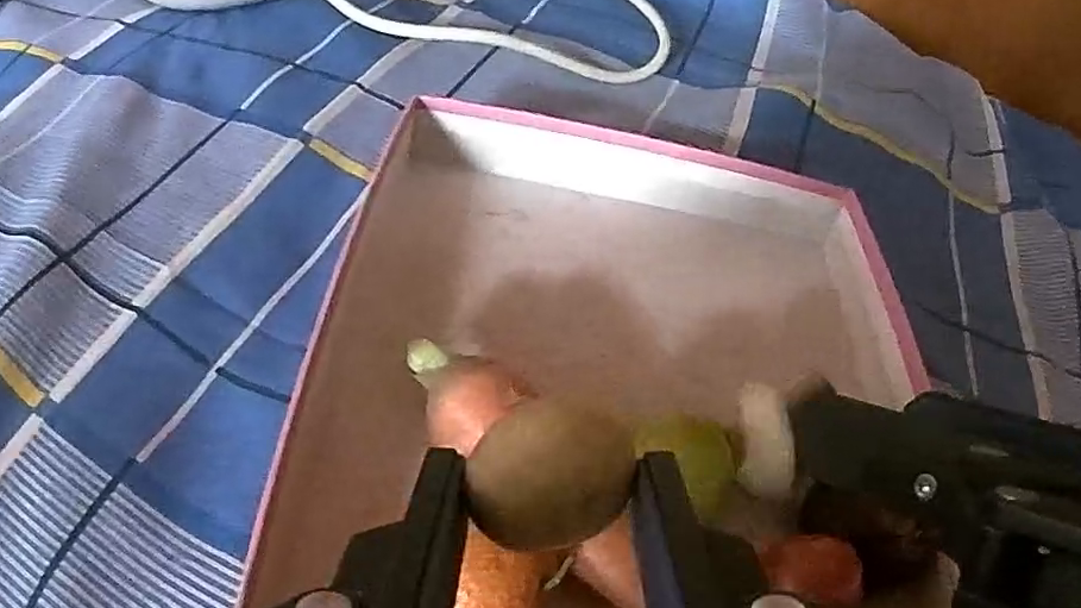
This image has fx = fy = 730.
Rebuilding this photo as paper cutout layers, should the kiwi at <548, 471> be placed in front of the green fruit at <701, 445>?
Yes
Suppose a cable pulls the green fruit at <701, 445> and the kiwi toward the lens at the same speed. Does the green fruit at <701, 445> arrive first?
No
